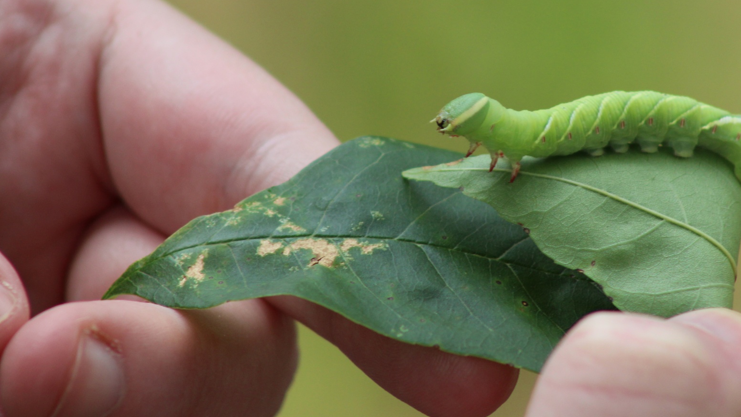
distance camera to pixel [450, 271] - 12.2 cm
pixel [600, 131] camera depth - 13.0 cm
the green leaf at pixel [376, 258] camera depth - 12.2 cm
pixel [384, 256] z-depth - 12.3 cm
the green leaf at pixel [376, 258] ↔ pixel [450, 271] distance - 1.1 cm
